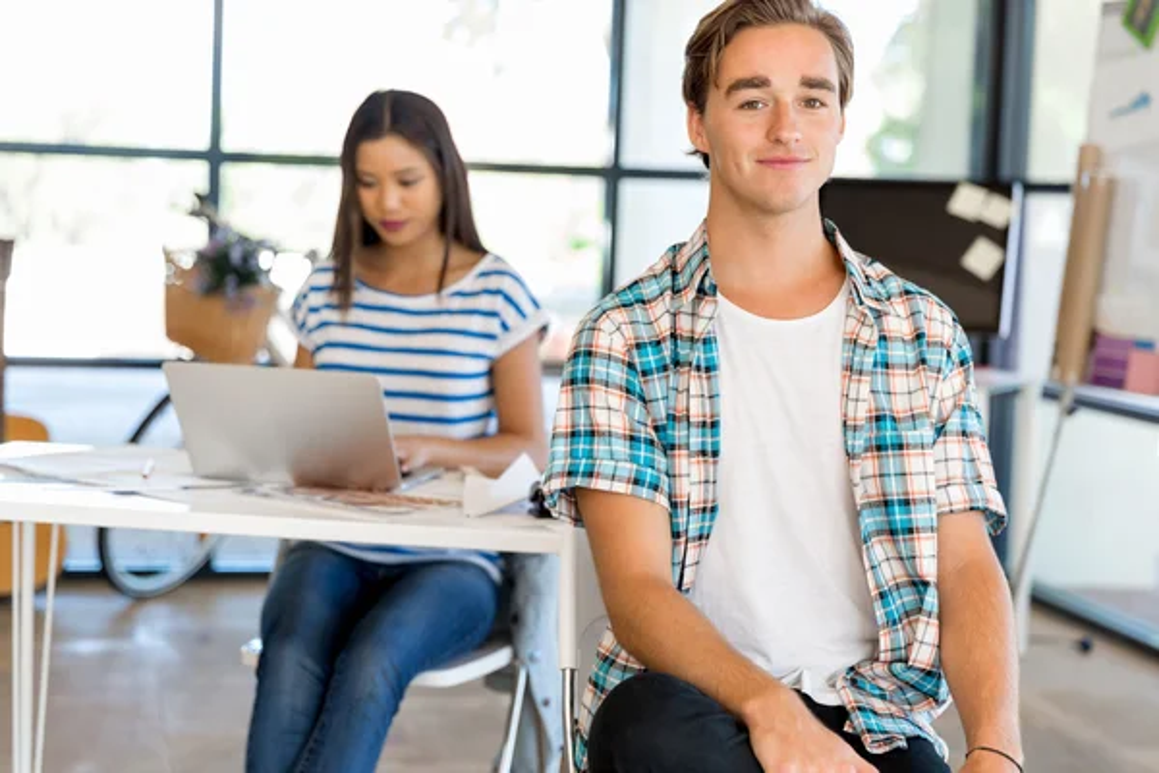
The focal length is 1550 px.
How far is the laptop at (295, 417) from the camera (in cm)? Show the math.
Edges: (177, 417), (391, 431)
Physical span ≈ 29.6 cm
Span in the image = √((391 − 177)² + (431 − 417)²) = 214 px
Depth = focal length × physical span ÷ span in the image = 1550 × 29.6 ÷ 214 = 214.4 cm
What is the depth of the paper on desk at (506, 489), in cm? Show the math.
Edges: (463, 500), (540, 473)
Physical span ≈ 11.2 cm
Span in the image = √((540 − 463)² + (500 − 473)²) = 82 px
Depth = focal length × physical span ÷ span in the image = 1550 × 11.2 ÷ 82 = 211.7 cm
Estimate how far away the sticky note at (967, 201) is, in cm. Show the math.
Edges: (972, 183), (959, 217)
Physical span ≈ 10.2 cm
Span in the image = √((972 − 959)² + (217 − 183)²) = 36 px
Depth = focal length × physical span ÷ span in the image = 1550 × 10.2 ÷ 36 = 439.2 cm
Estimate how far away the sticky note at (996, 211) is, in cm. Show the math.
Edges: (1003, 195), (991, 226)
Physical span ≈ 9.3 cm
Span in the image = √((1003 − 991)² + (226 − 195)²) = 33 px
Depth = focal length × physical span ÷ span in the image = 1550 × 9.3 ÷ 33 = 436.8 cm
